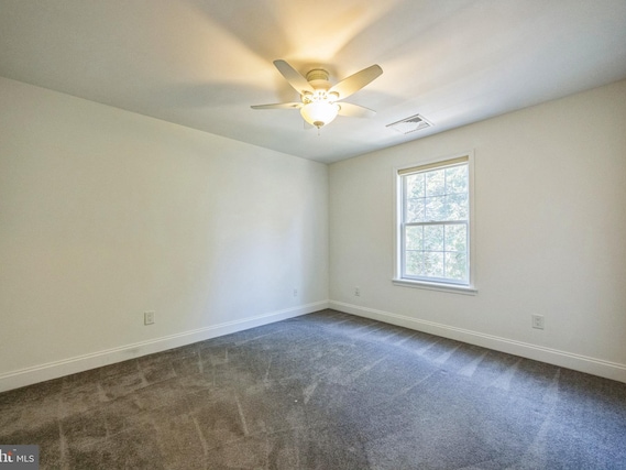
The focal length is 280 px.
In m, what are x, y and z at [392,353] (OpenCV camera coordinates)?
(0.80, 1.20, 2.85)

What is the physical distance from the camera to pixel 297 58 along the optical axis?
6.46ft

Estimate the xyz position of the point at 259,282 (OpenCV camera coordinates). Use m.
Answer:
(-0.73, 0.64, 3.80)

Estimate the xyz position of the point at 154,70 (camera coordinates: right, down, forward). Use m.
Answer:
(-1.19, -1.23, 2.12)

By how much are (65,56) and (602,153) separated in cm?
418

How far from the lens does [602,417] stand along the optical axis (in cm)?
181

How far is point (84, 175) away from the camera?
100 inches

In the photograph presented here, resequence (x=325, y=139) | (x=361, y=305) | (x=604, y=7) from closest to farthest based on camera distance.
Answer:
(x=604, y=7)
(x=325, y=139)
(x=361, y=305)

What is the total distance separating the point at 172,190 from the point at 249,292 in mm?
1543

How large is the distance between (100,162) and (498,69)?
3457 mm

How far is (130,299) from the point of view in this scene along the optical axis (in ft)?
9.12

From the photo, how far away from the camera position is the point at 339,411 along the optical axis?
1.91 m

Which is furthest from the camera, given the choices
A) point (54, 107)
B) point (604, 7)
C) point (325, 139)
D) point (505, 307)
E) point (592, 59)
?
point (325, 139)

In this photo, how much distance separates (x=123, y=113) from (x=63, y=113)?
460 millimetres

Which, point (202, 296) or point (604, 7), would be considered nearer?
point (604, 7)

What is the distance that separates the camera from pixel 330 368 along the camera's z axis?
2.54m

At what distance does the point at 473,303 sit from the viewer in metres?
3.09

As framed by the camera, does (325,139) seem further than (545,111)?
Yes

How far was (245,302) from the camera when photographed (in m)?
3.65

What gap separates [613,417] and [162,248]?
3.87 metres

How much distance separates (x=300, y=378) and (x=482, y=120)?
10.3 feet

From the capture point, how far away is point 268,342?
3.16 meters

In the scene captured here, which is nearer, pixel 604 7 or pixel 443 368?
pixel 604 7
